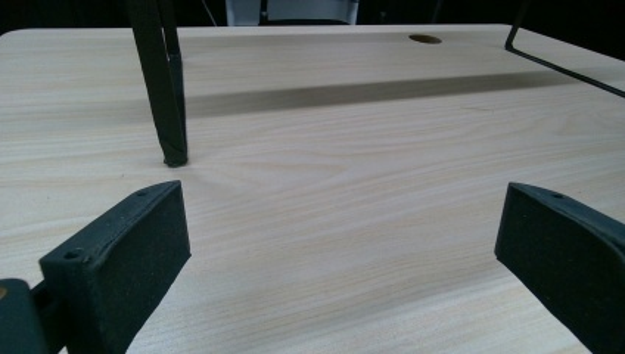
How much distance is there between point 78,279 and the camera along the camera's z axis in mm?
53
